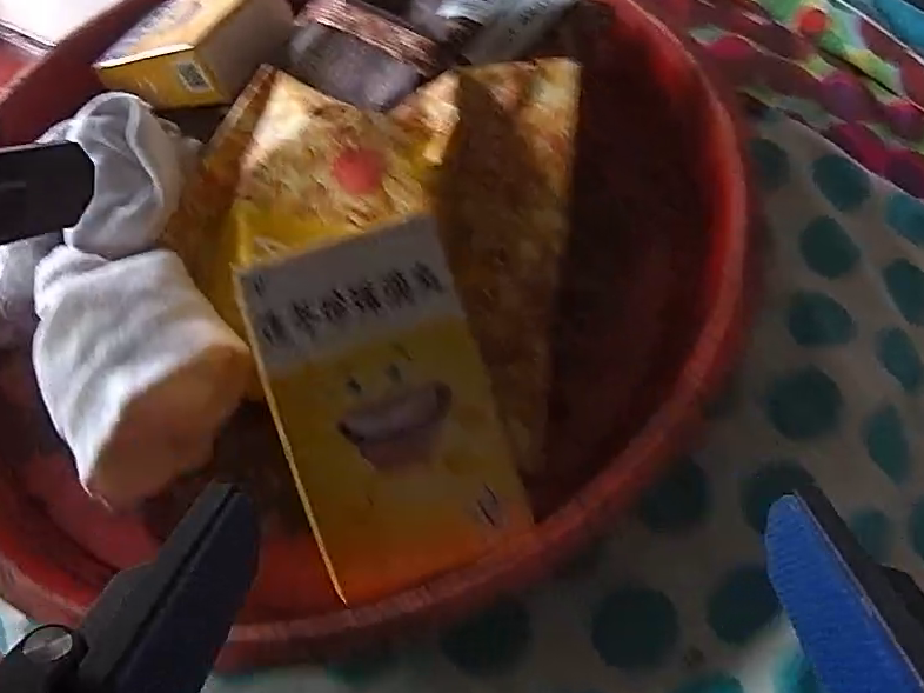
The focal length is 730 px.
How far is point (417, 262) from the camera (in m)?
0.171
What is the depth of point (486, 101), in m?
0.207
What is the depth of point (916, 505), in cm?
19.2
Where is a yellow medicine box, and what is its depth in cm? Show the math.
Location: (374, 378)
Edge pixels: (282, 442), (485, 371)
Size in pixels = √((485 − 282)² + (442 − 371)²) = 215 px
Actual size ≈ 5.1 cm
Distance from the camera = focal length × actual size / size in pixels = 730 × 5.1 / 215 = 17.3 cm
